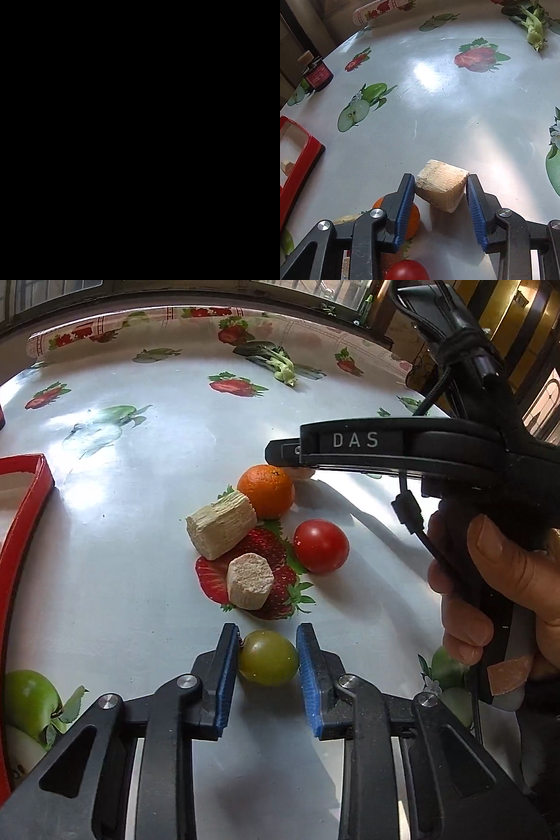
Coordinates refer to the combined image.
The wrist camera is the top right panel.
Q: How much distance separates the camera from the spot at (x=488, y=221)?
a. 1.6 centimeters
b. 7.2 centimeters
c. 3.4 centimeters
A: b. 7.2 centimeters
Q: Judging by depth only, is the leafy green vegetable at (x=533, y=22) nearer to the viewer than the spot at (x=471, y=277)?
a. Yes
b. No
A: b. No
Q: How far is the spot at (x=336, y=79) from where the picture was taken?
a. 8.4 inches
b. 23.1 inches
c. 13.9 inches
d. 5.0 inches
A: c. 13.9 inches
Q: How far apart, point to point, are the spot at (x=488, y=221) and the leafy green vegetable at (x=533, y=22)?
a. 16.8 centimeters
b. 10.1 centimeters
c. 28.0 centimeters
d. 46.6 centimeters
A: c. 28.0 centimeters
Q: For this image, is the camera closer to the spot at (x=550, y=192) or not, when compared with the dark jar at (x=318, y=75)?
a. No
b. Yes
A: b. Yes
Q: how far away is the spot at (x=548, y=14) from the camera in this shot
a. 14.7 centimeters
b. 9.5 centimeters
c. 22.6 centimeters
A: c. 22.6 centimeters
